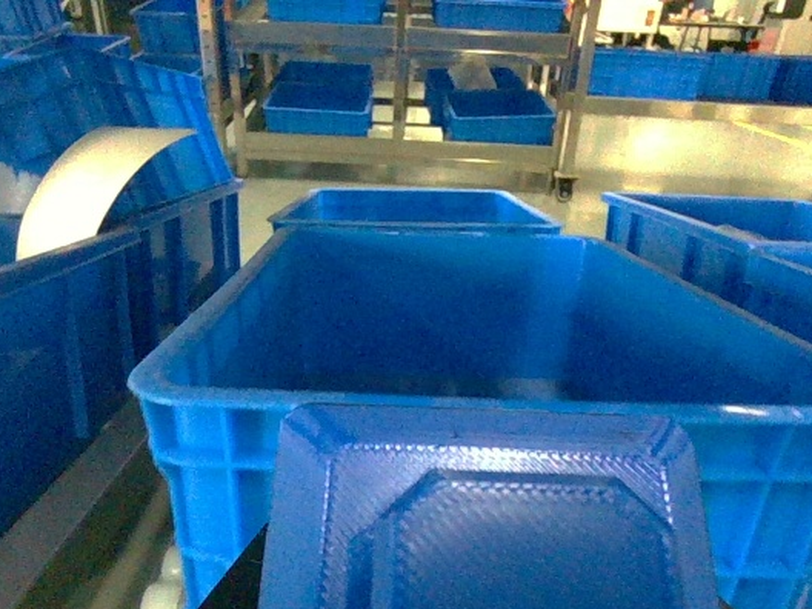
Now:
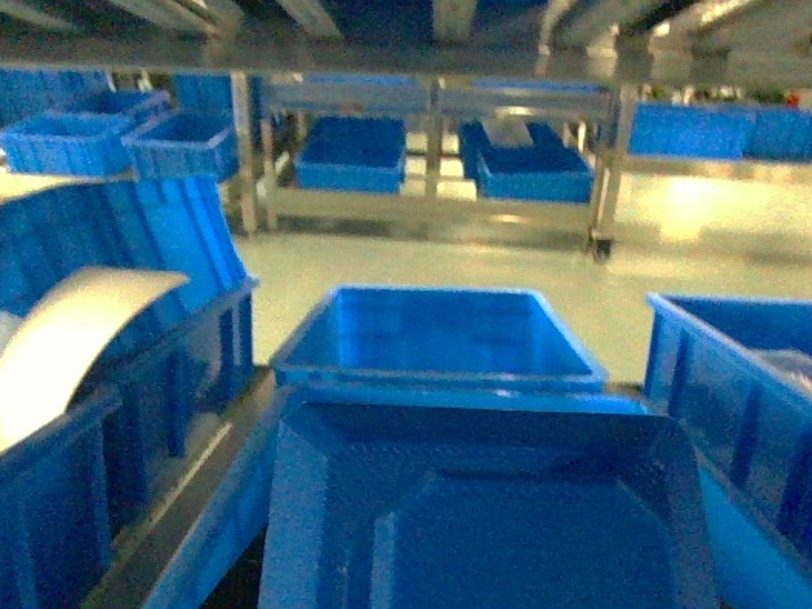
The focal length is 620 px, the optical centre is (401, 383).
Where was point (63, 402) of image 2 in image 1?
[95, 227]
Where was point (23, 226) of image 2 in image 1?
[42, 86]
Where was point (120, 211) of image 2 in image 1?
[126, 87]
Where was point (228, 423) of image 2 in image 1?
hidden
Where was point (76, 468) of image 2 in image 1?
[106, 289]
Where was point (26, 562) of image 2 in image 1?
[75, 350]
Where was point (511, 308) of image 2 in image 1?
[479, 207]
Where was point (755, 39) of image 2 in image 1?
out of view
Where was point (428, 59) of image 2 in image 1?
out of view
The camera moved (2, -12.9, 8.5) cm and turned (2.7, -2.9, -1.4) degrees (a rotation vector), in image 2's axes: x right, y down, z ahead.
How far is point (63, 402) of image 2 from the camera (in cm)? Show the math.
Match in image 1: (95, 227)
Lens distortion: small
Corrected for the turn = (95, 227) rotated by (-2.7, 2.9, 1.4) degrees = (140, 254)
Parallax in y = 254 − 402 = -148 px
Pixels from centre = 254 − 383 = -129 px
Depth = (focal length × move down − pixels from centre × move ahead) ÷ parallax = (620 × (-12.9) − (-129) × 8.5) ÷ (-148) = (-7998 − (-1096.5)) ÷ (-148) = -6901.5 ÷ (-148) = 46.6 cm
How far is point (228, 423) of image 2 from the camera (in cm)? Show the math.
Match in image 1: hidden, so can't triangulate
Estimated depth ≈ 83.1 cm
